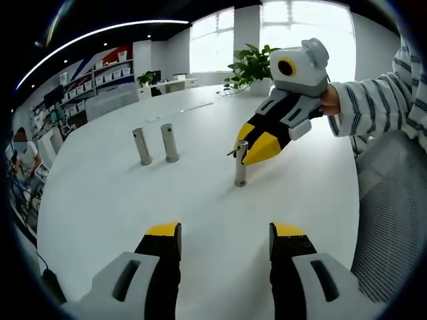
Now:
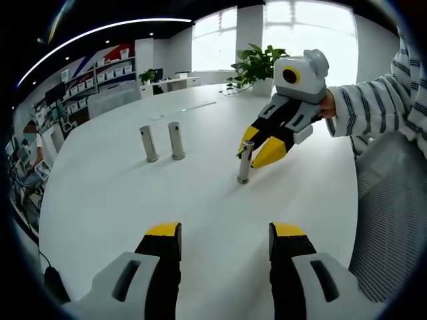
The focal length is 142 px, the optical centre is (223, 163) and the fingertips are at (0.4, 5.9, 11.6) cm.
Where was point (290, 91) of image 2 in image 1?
[286, 84]
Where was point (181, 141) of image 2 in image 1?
[175, 143]
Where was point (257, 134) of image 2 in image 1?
[252, 131]
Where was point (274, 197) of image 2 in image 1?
[272, 198]
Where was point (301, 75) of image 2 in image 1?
[297, 66]
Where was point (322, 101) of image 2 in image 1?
[323, 94]
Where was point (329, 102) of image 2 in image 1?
[332, 98]
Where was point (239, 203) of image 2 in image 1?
[236, 205]
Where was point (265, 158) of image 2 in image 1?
[256, 154]
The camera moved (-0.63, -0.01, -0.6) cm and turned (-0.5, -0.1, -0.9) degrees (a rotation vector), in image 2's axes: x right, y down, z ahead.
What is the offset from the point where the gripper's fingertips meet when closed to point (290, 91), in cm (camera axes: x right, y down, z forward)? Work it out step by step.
Match in image 1: (286, 84)
Lens distortion: too large to triangulate
Depth ≈ 17.3 cm
Right of the camera ≈ 10.0 cm
Down from the camera ≈ -10.6 cm
Offset = (right, down, depth) - fingertips = (10.0, -10.6, 17.3) - (0.4, 5.9, 11.6) = (9.6, -16.5, 5.7) cm
Between the fingers? no
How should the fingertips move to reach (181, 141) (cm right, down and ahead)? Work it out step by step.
Match in image 1: (175, 143)
Lens distortion: small
Corrected for the turn = (175, 143) rotated by (0.5, 0.1, 0.9) degrees = (176, 141)
Disparity in x = 176 - 181 = -5 px, too small to triangulate
Depth ≈ 23.6 cm
Right of the camera ≈ -7.2 cm
Down from the camera ≈ -3.7 cm
Offset = (right, down, depth) - fingertips = (-7.2, -3.7, 23.6) - (0.4, 5.9, 11.6) = (-7.6, -9.6, 12.0) cm
Between the fingers? no
